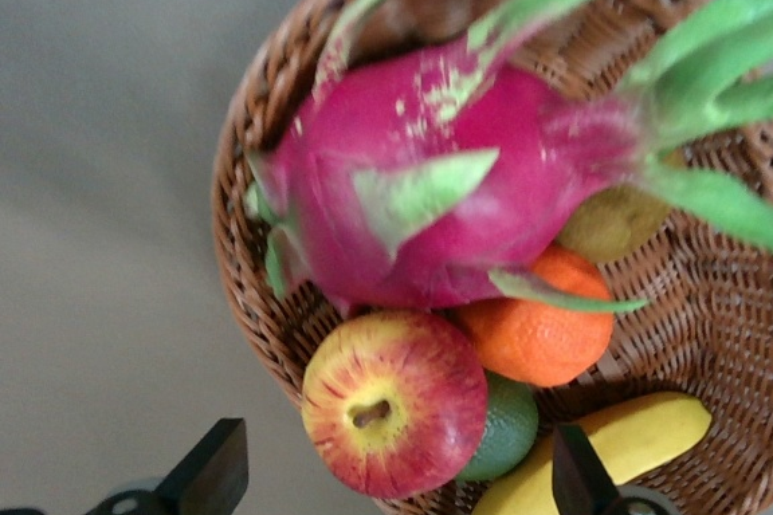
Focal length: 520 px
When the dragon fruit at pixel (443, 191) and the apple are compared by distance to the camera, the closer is the dragon fruit.
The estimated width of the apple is 7 centimeters.
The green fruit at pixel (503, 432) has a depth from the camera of 25 centimeters.
